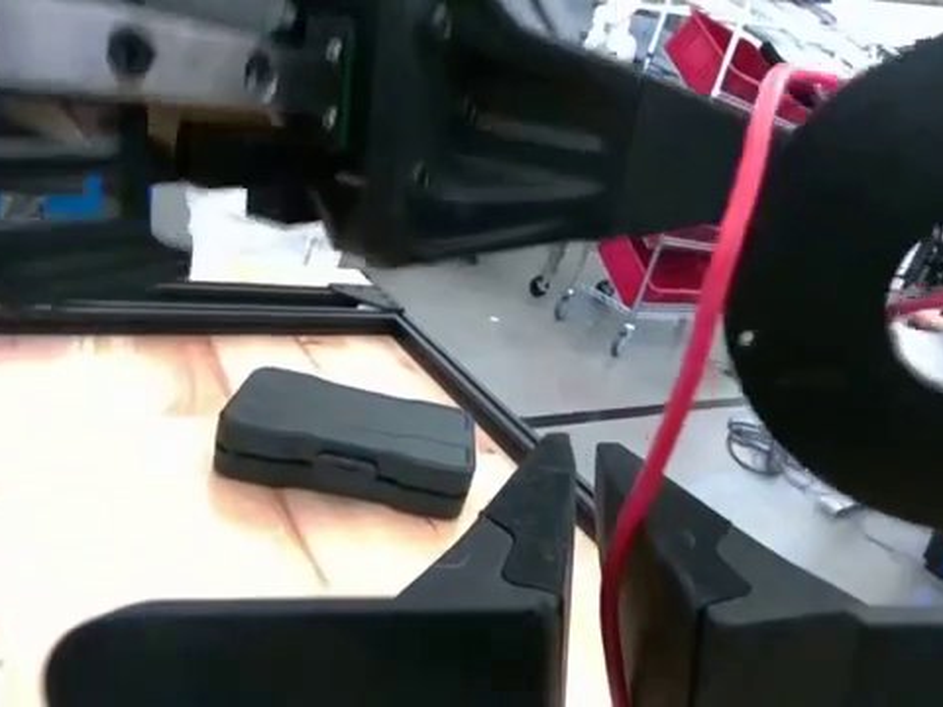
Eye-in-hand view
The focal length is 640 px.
After a quarter turn to the right, which edge would the round black reel be closer to, the bottom or top? bottom
Would the round black reel appear on the left or right if this photo were shown unmirrored? right
